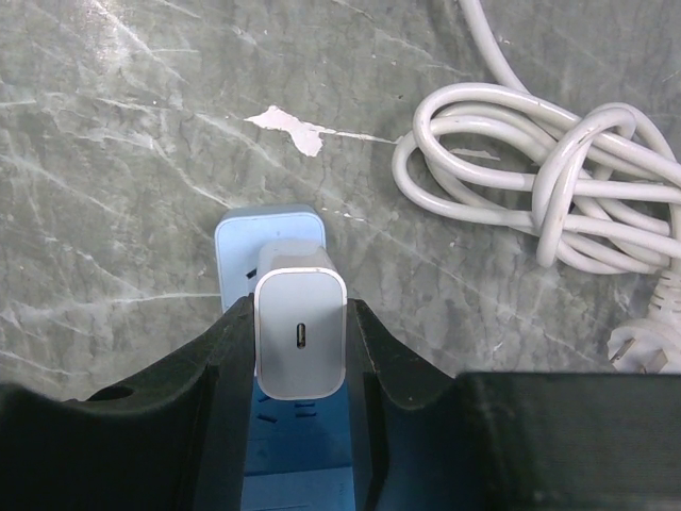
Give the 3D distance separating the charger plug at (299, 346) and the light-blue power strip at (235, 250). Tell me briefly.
2.3 in or so.
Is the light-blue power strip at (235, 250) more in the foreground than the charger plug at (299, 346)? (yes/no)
no
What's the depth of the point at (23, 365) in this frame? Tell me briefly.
About 8.2 in from the camera.
